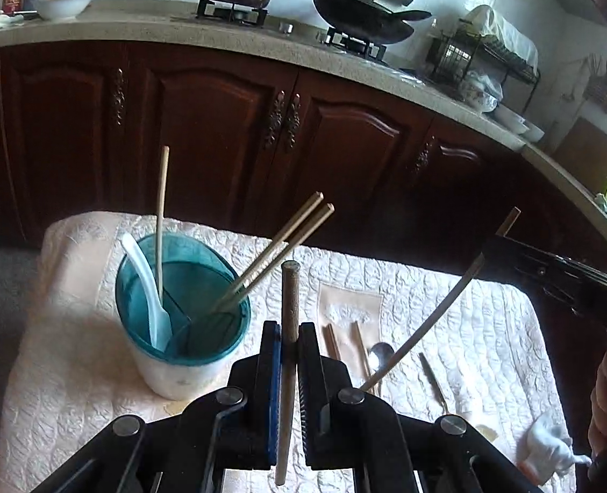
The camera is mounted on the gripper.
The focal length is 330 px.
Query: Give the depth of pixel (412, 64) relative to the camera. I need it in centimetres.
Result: 123.6 cm
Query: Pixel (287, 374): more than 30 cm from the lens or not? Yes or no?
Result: no
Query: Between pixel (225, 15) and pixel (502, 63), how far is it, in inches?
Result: 44.1 in
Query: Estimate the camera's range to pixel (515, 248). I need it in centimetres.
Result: 16.2 cm
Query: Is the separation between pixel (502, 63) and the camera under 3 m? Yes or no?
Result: yes
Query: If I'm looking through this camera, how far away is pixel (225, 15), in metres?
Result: 0.786 m
